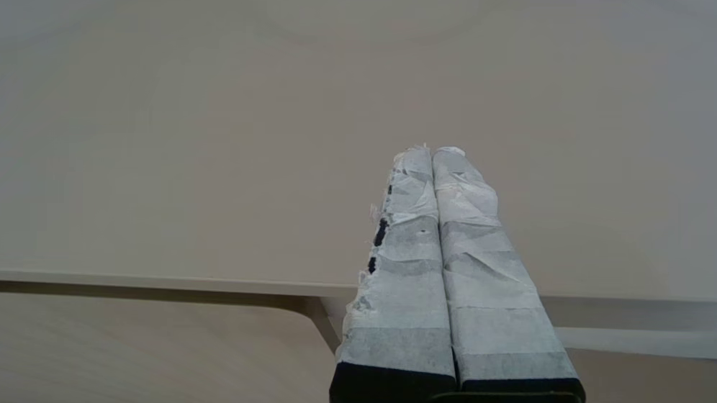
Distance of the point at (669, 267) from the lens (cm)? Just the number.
21.9
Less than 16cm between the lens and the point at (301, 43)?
no
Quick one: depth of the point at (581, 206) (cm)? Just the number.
24.3
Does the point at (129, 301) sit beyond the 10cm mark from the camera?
yes
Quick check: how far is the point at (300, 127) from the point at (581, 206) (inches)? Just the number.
6.6
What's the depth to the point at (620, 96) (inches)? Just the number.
11.0
